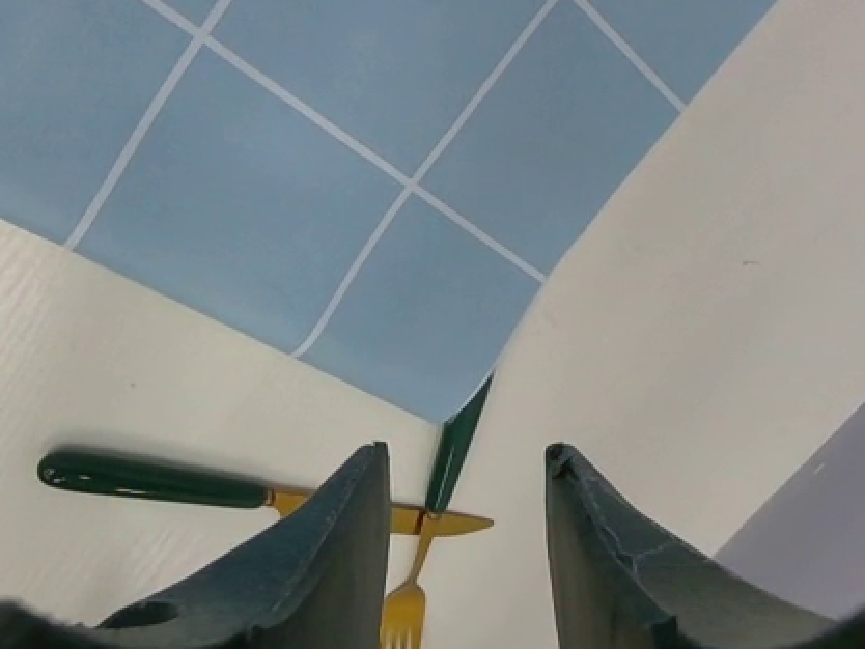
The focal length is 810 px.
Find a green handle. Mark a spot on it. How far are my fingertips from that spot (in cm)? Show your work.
Where the fingertips would meet: at (467, 455), depth ≈ 14.9 cm
Green handle: at (73, 469), depth ≈ 28.7 cm
Ahead = object depth − fingertip depth = 28.7 − 14.9 = 13.8 cm
Right of the fingertips ≈ -14.2 cm
Down from the fingertips ≈ 2.1 cm
Distance = √(ahead² + right² + down²) = √(13.8² + (-14.2)² + 2.1²) = 19.9 cm
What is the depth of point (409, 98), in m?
0.265
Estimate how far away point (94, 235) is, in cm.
25.1
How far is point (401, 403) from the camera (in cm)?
33.0
